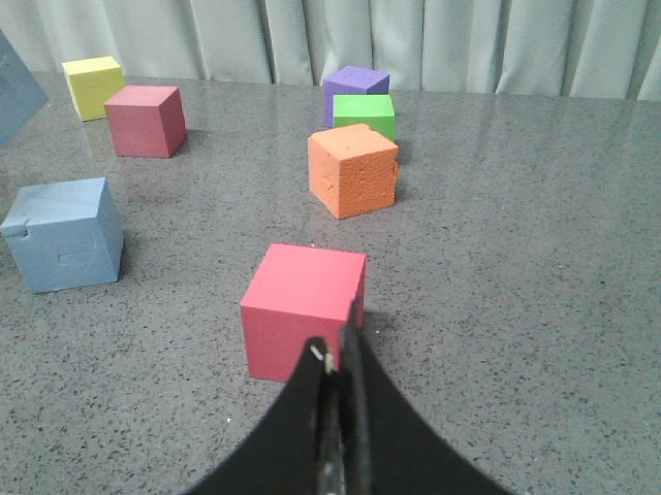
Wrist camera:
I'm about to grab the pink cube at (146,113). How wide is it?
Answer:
Around 8.2 centimeters
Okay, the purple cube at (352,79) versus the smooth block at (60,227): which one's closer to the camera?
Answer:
The smooth block
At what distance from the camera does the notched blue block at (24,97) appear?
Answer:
Around 36.9 centimeters
